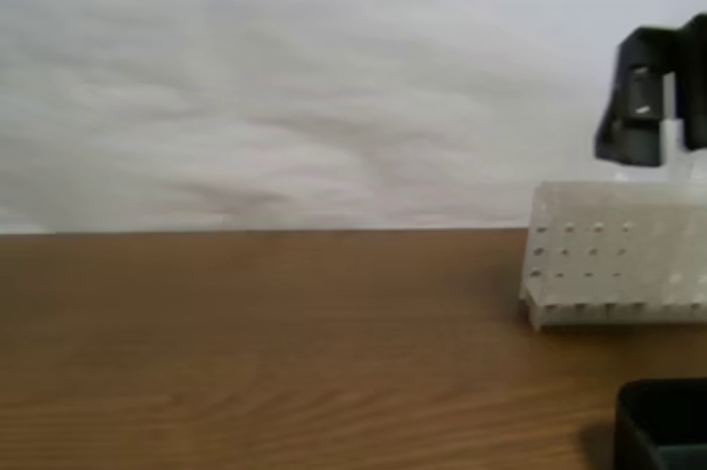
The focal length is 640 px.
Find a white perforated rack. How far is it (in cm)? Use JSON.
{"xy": [648, 254], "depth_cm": 45.7}
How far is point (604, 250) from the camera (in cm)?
45.4
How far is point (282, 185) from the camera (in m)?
0.62
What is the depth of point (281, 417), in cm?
39.5
